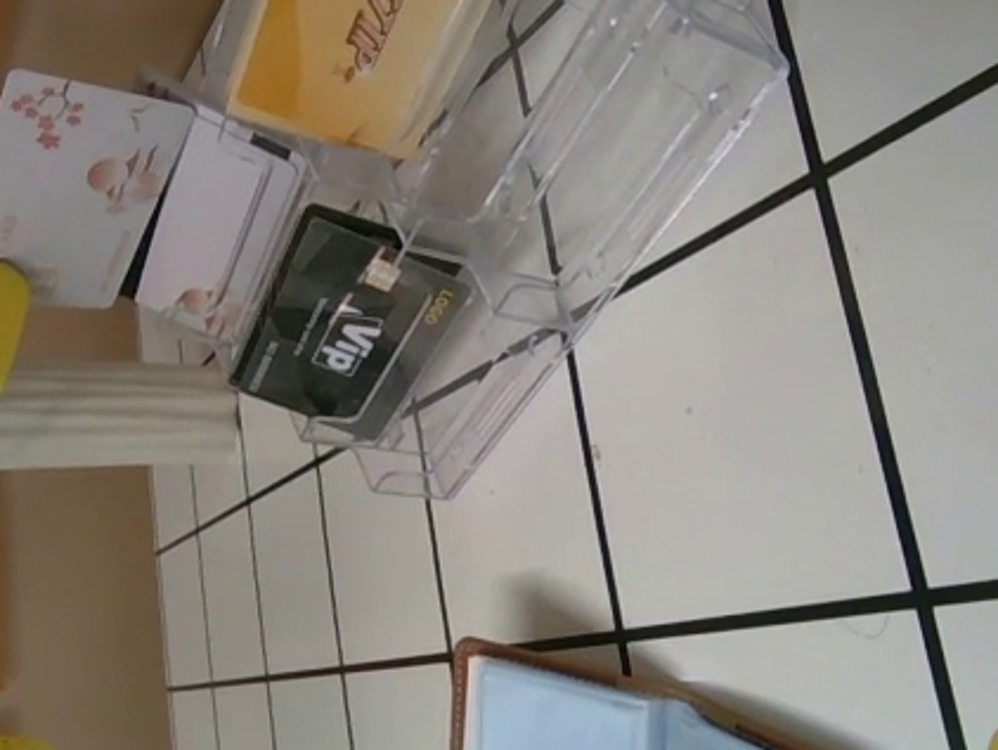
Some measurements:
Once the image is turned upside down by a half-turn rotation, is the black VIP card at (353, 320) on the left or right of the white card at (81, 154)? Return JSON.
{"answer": "left"}
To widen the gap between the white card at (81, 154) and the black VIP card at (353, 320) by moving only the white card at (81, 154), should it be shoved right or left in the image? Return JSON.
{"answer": "left"}
